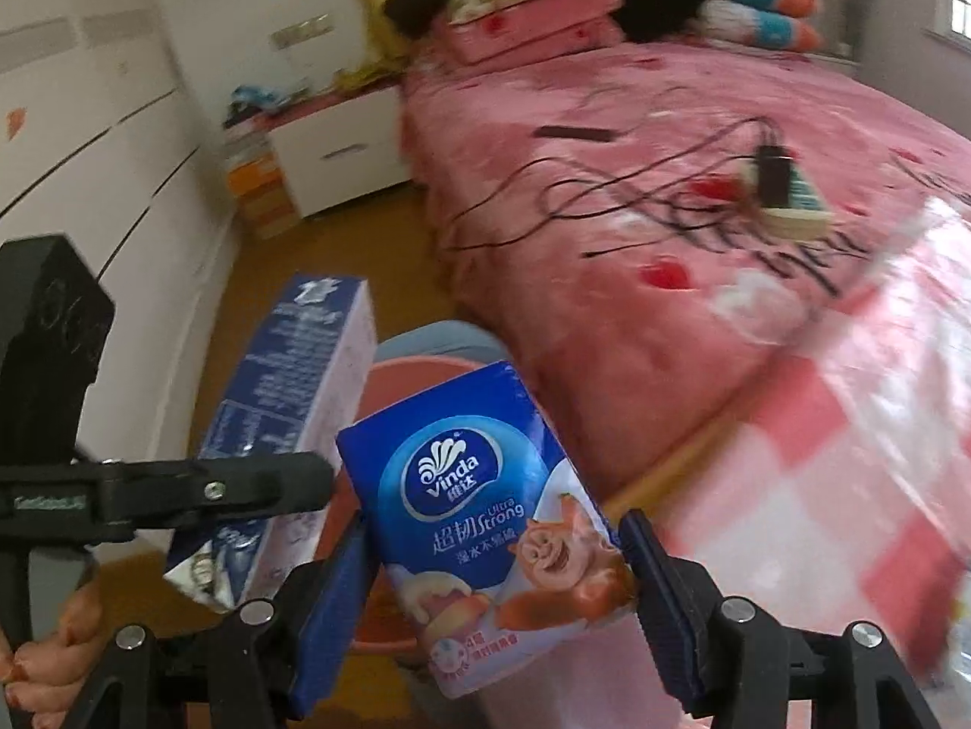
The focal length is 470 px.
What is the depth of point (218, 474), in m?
0.12
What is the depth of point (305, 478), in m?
0.13
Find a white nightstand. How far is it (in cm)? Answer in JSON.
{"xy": [333, 147], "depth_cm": 144.0}
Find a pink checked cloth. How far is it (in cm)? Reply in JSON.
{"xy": [826, 482], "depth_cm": 15.8}
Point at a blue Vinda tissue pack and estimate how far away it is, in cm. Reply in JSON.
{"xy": [502, 561], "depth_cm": 9.7}
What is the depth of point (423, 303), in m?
1.20
